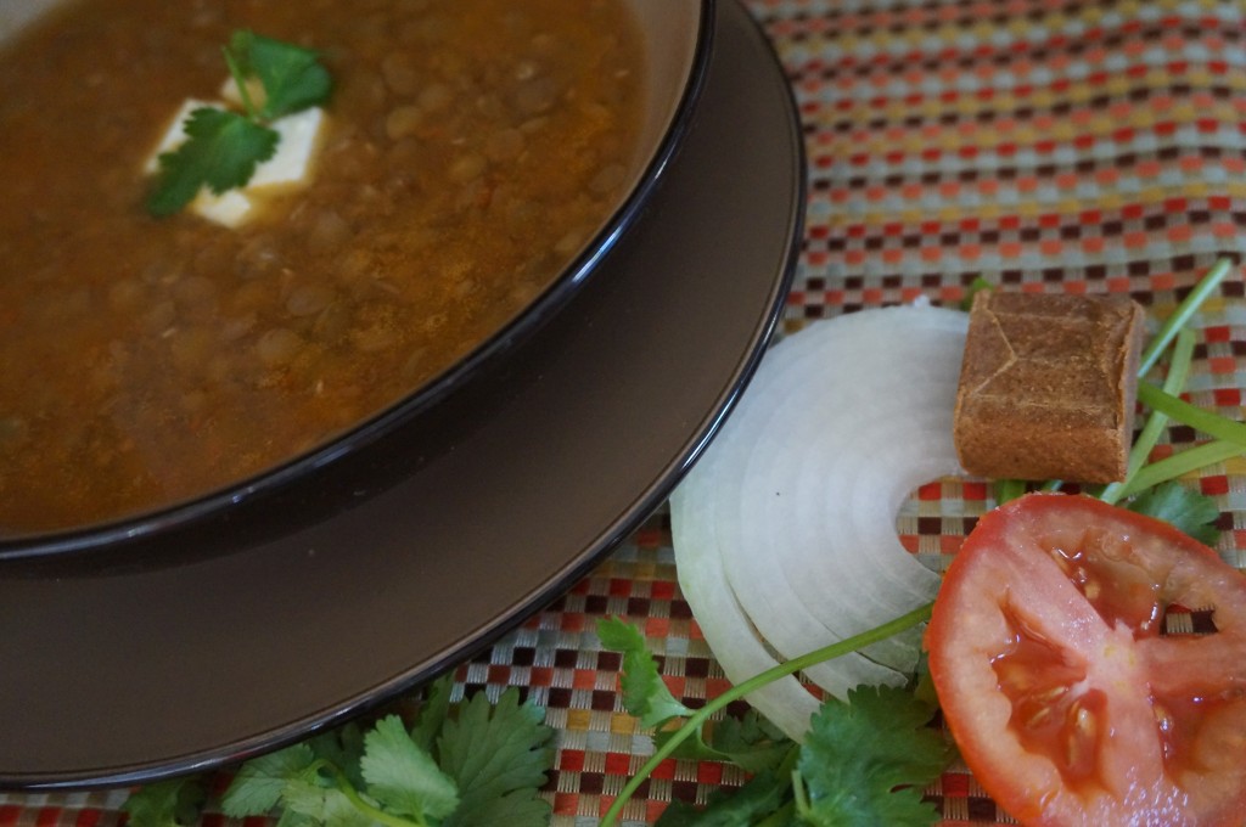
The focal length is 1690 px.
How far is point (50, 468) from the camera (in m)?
0.250
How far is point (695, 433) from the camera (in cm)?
24.4
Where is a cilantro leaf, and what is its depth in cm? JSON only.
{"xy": [211, 158], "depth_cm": 28.5}
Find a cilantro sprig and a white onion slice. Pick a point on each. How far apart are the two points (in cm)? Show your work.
Cilantro sprig: at (240, 133), depth ≈ 28.6 cm
White onion slice: at (820, 501), depth ≈ 26.0 cm
Gap in the image plane ≈ 11.3 cm
Depth gap = 28.6 − 26.0 = 2.6 cm
Straight-line distance = √(gap in the image plane² + depth gap²) = √(11.3² + 2.6²) = 11.6 cm
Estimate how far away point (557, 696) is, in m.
0.253
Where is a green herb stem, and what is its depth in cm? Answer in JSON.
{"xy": [1155, 416], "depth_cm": 25.9}
